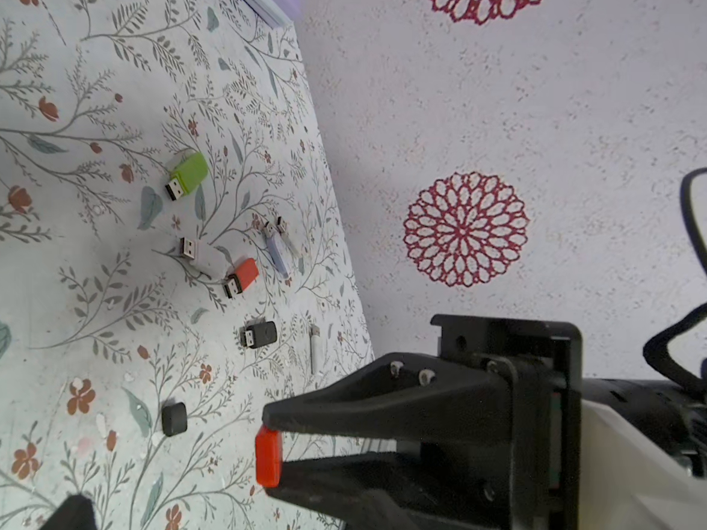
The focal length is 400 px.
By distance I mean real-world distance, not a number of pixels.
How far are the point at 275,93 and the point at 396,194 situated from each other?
0.299 m

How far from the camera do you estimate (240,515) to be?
0.281 m

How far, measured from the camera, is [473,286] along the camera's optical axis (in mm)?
753

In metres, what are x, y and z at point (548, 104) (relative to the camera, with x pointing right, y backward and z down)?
(0.252, -0.668, -0.205)

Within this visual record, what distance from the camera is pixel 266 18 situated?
49.8cm

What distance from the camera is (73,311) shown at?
173 millimetres

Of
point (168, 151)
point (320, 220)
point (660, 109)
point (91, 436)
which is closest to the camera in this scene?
point (91, 436)

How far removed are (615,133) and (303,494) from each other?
2.197 feet

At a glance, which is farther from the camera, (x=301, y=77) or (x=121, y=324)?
(x=301, y=77)

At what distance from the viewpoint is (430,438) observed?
0.495 feet

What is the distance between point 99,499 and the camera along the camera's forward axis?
169 millimetres

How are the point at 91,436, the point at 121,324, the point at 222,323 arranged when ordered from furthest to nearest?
the point at 222,323, the point at 121,324, the point at 91,436

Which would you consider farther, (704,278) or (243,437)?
(704,278)

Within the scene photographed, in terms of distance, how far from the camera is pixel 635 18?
63.1 centimetres

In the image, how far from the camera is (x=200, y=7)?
35.8cm

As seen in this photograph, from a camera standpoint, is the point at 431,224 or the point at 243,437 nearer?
the point at 243,437

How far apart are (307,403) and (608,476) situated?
0.093 meters

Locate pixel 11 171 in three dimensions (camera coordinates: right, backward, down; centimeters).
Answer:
(-15.5, -15.3, -4.2)

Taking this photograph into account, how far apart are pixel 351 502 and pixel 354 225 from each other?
632 millimetres

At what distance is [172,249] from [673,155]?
663mm

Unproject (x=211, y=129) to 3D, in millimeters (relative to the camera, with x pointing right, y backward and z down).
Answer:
(-125, -341, -113)

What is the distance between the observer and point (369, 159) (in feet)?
2.387

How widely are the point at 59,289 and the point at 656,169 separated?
2.400ft
